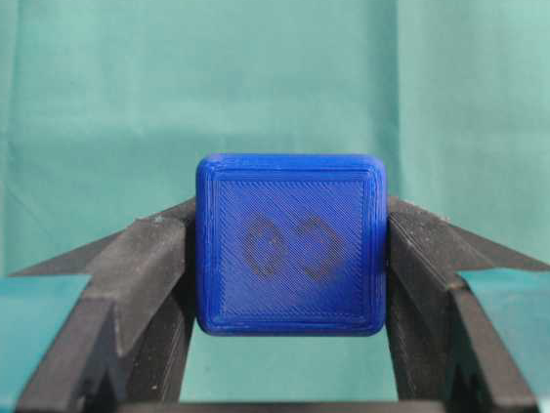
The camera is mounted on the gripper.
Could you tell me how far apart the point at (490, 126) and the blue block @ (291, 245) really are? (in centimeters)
The distance is about 28.1 centimeters.
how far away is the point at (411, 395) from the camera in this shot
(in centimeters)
The depth is 12.9 centimeters.
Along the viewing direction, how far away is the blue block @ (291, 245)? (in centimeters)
About 13.7 centimeters from the camera.
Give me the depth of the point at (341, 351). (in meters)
0.371 meters, roughly.
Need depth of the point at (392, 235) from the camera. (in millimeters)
Close to 138 millimeters.
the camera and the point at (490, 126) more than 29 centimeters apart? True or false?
true
